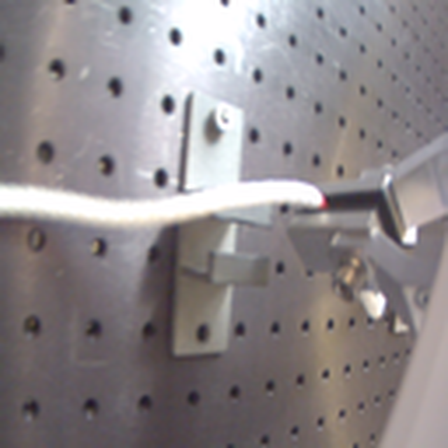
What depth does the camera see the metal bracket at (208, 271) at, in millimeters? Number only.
137

